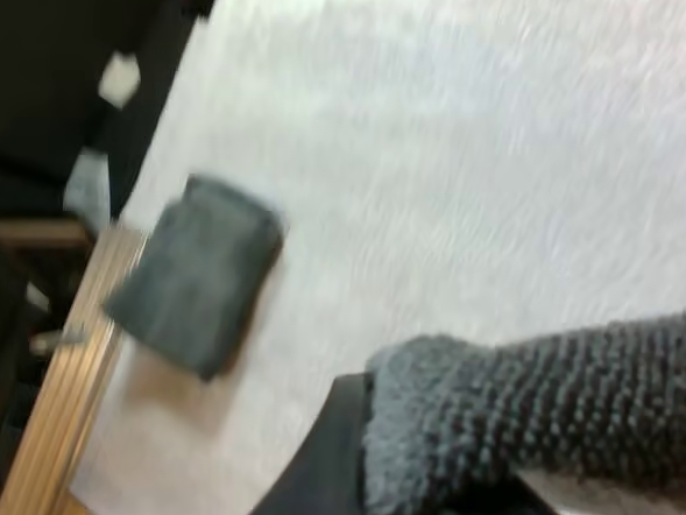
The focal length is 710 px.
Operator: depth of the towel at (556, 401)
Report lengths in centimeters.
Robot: Around 8.6 centimeters.
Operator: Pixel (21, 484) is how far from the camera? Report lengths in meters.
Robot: Close to 0.698 meters.
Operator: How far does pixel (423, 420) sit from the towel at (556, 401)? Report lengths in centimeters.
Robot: approx 1.8 centimeters
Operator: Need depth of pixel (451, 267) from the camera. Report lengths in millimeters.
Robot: Looks like 473 millimeters.
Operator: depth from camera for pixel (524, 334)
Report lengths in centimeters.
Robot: Roughly 43.0 centimeters from the viewpoint.
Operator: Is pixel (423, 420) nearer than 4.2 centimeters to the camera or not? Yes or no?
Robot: No
